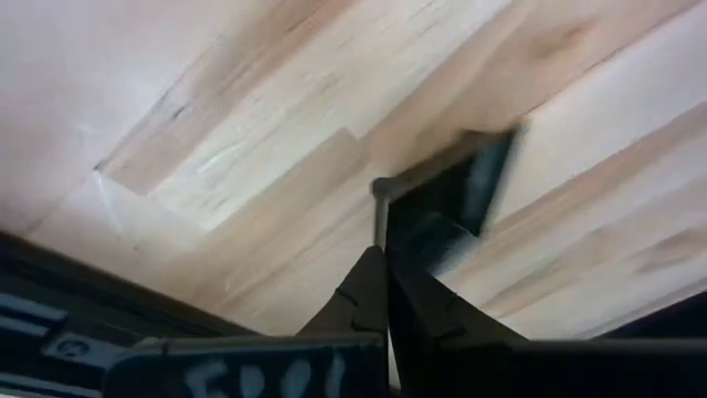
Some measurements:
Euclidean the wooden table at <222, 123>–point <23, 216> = 7.8 centimetres
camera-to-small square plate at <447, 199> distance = 14.0 centimetres
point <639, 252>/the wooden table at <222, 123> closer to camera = the wooden table at <222, 123>
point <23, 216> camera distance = 12.0 centimetres
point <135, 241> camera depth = 13.5 centimetres
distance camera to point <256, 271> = 15.8 centimetres
